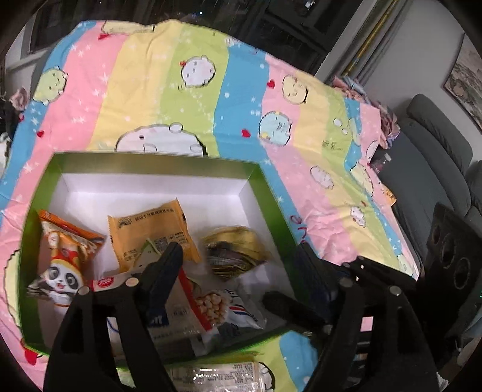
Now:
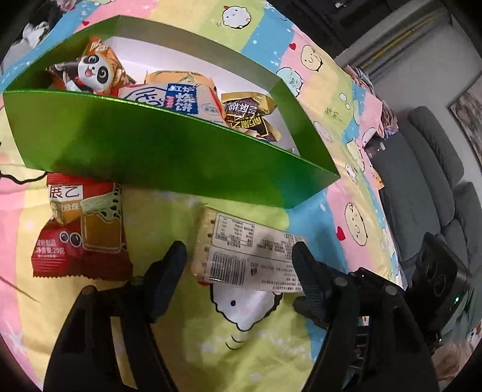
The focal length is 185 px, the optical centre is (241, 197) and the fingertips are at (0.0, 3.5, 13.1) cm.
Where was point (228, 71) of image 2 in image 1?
[195, 178]
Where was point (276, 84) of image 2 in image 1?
[255, 174]
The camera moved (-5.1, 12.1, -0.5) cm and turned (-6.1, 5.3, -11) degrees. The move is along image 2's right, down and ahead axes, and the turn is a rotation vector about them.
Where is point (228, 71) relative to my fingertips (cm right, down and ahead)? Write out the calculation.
In image 1: (195, 178)
Lens distortion: too large to triangulate
Depth ≈ 22.4 cm
Right of the camera ≈ -1.9 cm
Down from the camera ≈ -18.2 cm
Offset = (right, down, depth) − fingertips = (-1.9, -18.2, 22.4) − (0.0, 3.5, 13.1) = (-1.9, -21.7, 9.3) cm
If I closed now, would that point be between the fingertips? no
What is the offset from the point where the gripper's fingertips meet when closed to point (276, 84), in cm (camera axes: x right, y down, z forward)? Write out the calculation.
In image 1: (255, 174)
Lens distortion: too large to triangulate
Depth ≈ 25.1 cm
Right of the camera ≈ 5.6 cm
Down from the camera ≈ -17.9 cm
Offset = (right, down, depth) − fingertips = (5.6, -17.9, 25.1) − (0.0, 3.5, 13.1) = (5.6, -21.4, 12.0) cm
If I closed now, would that point be between the fingertips? no
